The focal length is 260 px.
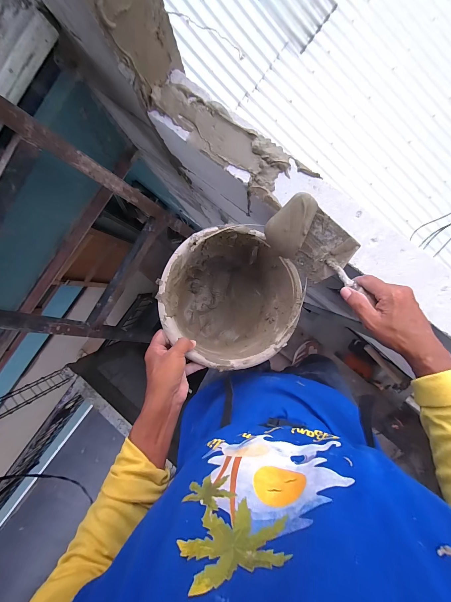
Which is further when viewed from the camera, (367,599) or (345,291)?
(345,291)

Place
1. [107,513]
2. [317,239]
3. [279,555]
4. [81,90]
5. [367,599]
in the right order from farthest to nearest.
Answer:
[81,90]
[317,239]
[107,513]
[279,555]
[367,599]

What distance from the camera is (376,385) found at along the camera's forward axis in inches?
51.44

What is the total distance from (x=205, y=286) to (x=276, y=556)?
0.545 meters

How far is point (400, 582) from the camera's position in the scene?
0.157 m

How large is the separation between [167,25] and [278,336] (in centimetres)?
57.6

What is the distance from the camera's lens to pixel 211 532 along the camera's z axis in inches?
7.68

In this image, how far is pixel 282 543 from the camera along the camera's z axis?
184mm

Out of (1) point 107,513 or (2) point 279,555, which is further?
(1) point 107,513

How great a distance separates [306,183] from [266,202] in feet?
0.274

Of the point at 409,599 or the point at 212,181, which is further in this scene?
the point at 212,181

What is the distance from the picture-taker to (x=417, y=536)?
0.614 ft

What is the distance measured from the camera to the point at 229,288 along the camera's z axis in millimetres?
669

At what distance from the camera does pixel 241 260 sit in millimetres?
624

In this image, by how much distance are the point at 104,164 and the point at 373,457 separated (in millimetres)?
953

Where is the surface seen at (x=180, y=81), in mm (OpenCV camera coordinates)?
(-87, -428, 506)

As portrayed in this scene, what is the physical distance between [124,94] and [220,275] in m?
0.424

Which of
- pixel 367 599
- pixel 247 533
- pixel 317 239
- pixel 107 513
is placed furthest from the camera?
pixel 317 239

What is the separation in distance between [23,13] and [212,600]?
0.740 meters

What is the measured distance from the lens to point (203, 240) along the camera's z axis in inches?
19.73

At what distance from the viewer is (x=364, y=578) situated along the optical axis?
15.7cm

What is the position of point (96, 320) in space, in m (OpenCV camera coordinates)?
(-0.397, 0.060, 0.795)

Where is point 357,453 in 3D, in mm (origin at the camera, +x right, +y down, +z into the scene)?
(137, 158, 269)
